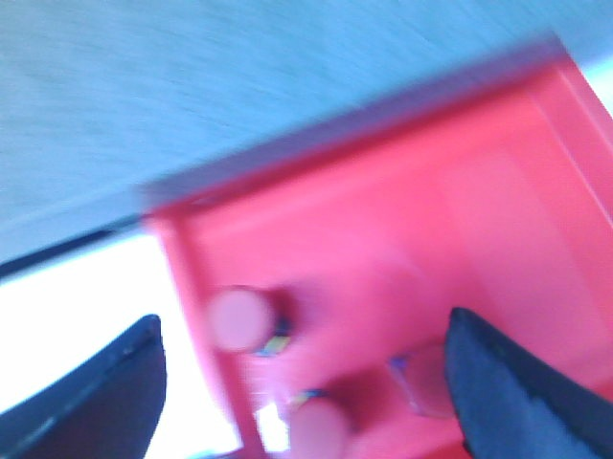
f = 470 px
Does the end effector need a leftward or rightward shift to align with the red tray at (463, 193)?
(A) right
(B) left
A

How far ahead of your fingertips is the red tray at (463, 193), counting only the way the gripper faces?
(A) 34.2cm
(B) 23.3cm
B

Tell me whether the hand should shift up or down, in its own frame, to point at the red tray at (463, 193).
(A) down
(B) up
A

